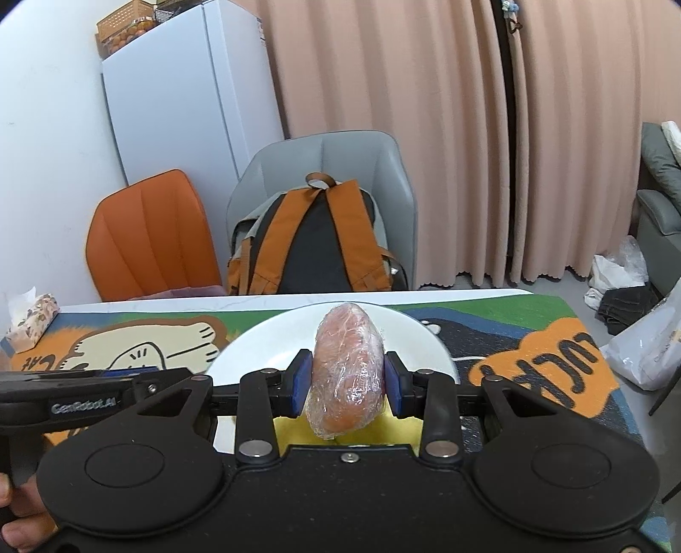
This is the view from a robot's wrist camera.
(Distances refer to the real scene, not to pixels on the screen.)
how far the point at (396, 398) from the point at (224, 120)
No need to be exact.
Answer: 100 cm
For this image, determine the depth of the point at (465, 38). No need to be exact.
Answer: 94 cm
Which is further off, the point at (288, 202) or the point at (396, 398)?
Answer: the point at (288, 202)
Work out how much farther the point at (224, 120) lies from the camera than the point at (313, 241) does. No need to be exact.
Answer: 22 cm
Checking: how far is the point at (326, 274) from my camera right now? No need to be exact.
Answer: 59 cm
